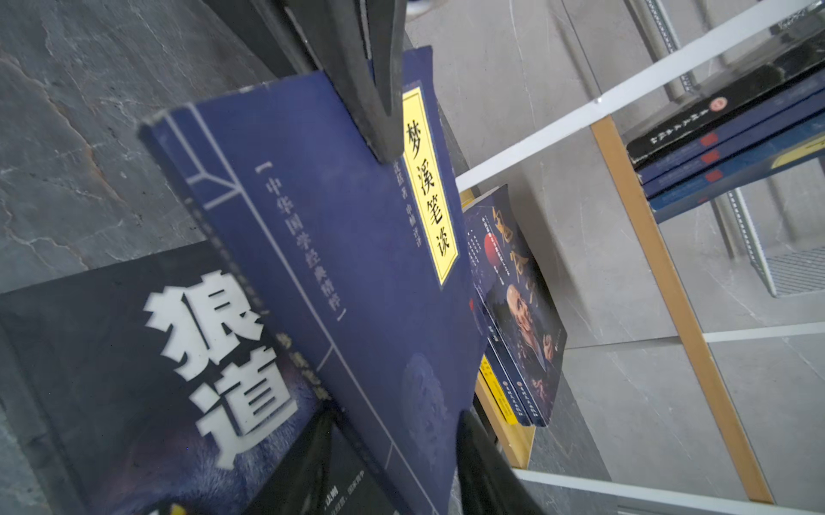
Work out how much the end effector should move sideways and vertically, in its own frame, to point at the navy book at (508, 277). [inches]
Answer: Right: 4.6 inches, down: 2.6 inches
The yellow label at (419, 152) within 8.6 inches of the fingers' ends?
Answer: Yes
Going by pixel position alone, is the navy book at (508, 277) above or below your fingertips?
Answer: Above
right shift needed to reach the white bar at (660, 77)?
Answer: Yes
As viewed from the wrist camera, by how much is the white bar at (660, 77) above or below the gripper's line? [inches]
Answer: Up: 3.9 inches
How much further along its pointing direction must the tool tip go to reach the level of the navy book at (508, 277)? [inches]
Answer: 8.0 inches
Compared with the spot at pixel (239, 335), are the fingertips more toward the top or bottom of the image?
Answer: Bottom
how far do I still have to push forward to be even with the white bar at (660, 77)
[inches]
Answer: 4.6 inches
